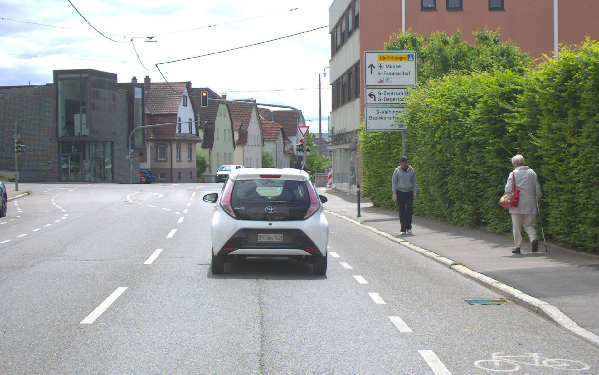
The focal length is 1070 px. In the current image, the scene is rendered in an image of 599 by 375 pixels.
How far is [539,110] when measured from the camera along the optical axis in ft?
60.0

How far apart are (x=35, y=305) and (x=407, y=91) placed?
65.5ft

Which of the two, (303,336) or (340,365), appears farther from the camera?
(303,336)

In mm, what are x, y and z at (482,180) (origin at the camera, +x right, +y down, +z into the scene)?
(3869, -64, 22380)

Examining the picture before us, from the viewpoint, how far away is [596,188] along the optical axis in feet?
51.9

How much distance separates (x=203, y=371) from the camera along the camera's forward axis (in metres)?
8.03

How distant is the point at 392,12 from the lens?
154 ft

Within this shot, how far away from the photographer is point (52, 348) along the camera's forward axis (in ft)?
29.5

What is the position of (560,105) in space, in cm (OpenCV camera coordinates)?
(417, -123, 1695)

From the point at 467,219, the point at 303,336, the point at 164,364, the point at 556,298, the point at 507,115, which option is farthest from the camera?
the point at 467,219

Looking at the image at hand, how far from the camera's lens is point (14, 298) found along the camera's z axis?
12115mm

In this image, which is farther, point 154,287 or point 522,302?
point 154,287

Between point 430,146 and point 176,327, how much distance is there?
17020mm

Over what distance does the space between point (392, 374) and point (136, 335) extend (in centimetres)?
269

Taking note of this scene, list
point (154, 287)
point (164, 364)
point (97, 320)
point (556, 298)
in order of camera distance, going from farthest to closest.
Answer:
point (154, 287) → point (556, 298) → point (97, 320) → point (164, 364)

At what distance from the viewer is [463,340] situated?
957 cm

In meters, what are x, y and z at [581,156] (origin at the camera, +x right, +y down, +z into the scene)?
(4.32, -0.41, 16.26)

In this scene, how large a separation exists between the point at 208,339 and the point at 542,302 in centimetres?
409

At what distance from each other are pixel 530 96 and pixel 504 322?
32.7 feet

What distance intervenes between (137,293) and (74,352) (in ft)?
12.7

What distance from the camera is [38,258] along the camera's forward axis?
17733mm

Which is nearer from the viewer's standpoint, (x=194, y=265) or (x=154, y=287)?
(x=154, y=287)

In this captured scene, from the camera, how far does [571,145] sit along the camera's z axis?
54.4ft
